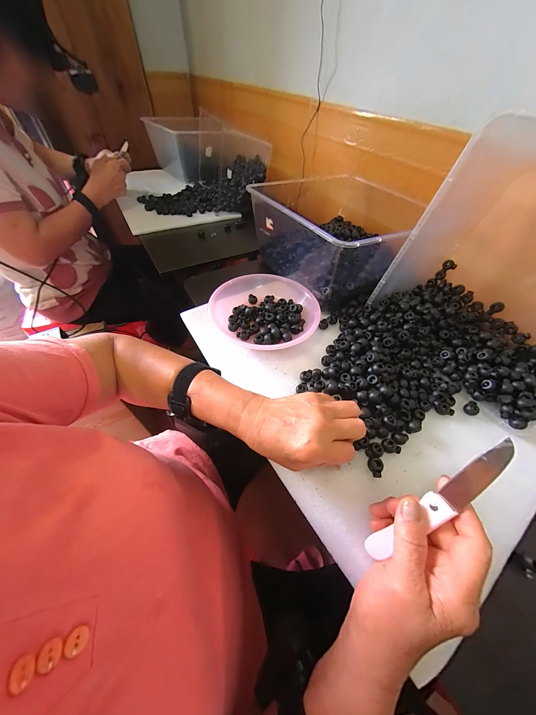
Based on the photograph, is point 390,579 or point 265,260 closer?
point 390,579

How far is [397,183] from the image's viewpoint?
0.539m

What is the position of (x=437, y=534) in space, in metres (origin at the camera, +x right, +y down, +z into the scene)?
(0.146, 0.153, 0.205)

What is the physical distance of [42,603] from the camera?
135mm

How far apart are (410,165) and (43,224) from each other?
2.757 feet

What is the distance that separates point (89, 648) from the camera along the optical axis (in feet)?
0.470

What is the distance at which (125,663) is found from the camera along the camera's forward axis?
148 mm

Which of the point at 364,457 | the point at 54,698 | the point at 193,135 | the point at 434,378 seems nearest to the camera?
the point at 54,698

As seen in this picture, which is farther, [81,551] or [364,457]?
[364,457]

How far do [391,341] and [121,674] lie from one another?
43.2 centimetres

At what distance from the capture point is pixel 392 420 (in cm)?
31.1

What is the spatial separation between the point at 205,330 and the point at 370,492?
0.345 meters

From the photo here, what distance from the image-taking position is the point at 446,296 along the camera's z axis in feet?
1.458

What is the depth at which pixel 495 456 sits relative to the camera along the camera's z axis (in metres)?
0.181

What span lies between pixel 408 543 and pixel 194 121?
143.5 centimetres

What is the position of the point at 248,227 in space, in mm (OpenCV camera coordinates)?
(-55, -378, 687)

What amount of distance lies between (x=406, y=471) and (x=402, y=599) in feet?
0.482

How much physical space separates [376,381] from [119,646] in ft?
1.134

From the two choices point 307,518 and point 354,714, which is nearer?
point 354,714

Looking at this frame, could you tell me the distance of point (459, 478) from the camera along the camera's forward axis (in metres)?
0.196

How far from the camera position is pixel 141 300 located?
84.0 cm

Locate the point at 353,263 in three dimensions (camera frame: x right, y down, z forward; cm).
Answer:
(17.0, -18.6, 46.9)

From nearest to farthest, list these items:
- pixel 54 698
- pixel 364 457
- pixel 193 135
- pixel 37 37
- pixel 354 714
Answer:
1. pixel 54 698
2. pixel 354 714
3. pixel 364 457
4. pixel 37 37
5. pixel 193 135
